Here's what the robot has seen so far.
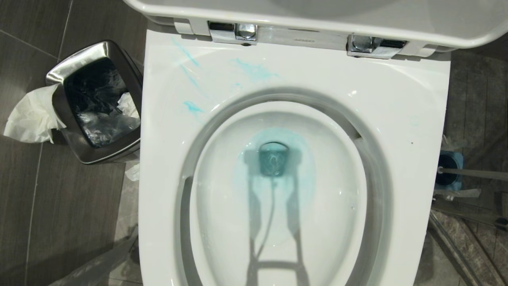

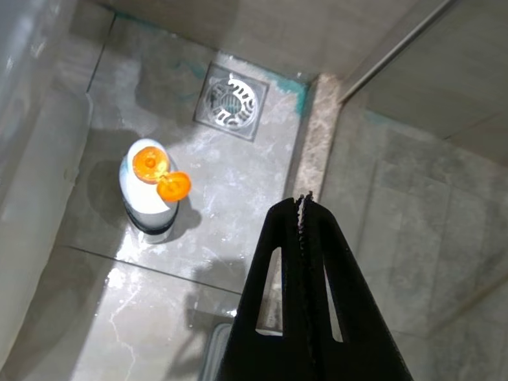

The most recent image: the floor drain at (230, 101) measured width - 10.3 centimeters
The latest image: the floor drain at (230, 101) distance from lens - 68.5 centimeters
